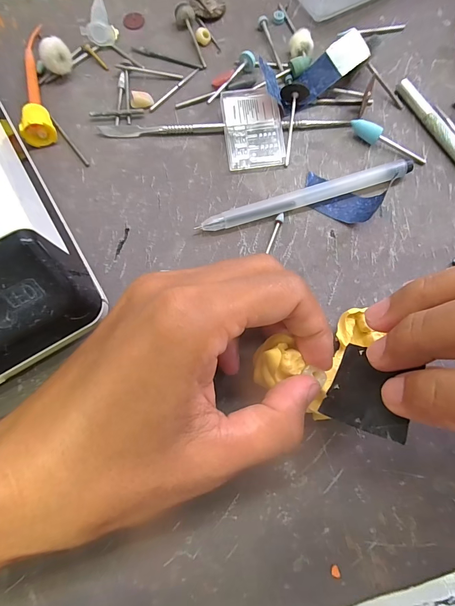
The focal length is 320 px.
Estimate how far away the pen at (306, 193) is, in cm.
18.3
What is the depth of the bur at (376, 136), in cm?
19.3
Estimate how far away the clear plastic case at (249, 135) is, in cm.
19.1
